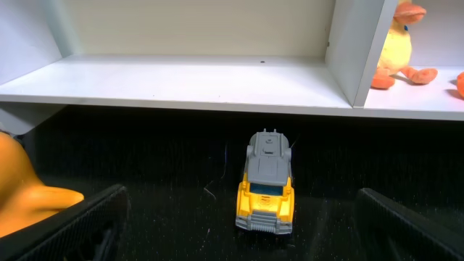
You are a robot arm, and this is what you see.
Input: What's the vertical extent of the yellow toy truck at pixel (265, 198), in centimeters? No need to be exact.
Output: 7cm
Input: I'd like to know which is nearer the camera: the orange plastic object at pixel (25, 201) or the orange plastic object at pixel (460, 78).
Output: The orange plastic object at pixel (25, 201)
